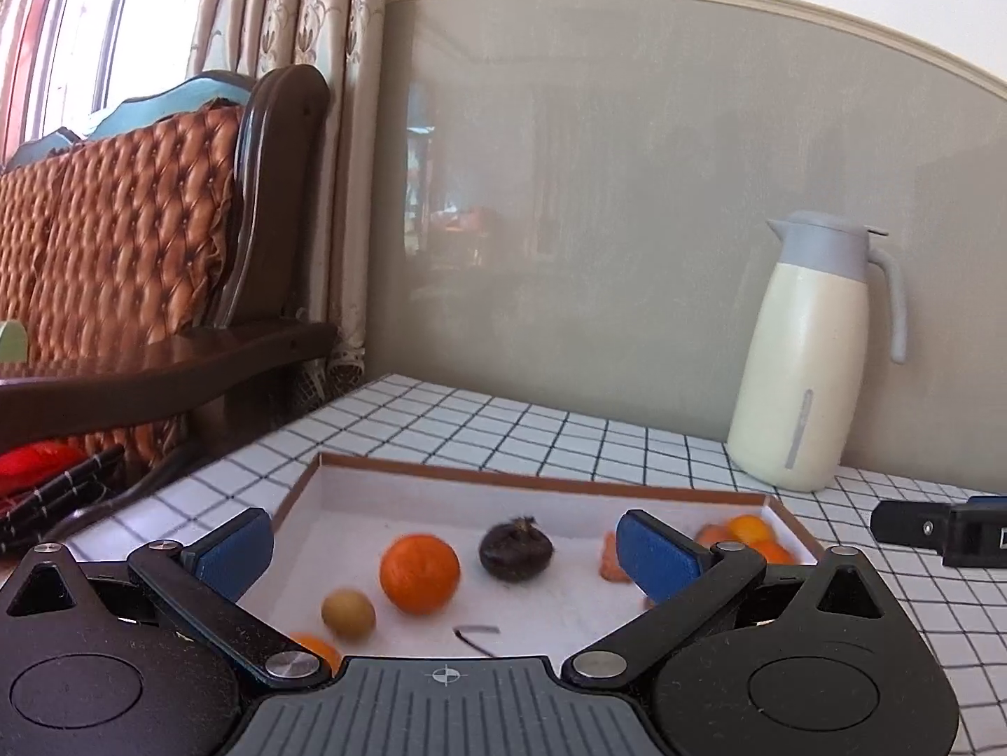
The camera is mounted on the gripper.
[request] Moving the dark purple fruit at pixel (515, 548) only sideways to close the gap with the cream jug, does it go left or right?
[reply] right
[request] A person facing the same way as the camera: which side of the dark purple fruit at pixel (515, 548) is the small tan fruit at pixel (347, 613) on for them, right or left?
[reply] left
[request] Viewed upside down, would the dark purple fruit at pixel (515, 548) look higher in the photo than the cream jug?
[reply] yes
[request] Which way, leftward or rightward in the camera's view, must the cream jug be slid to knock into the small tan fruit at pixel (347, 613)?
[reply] leftward
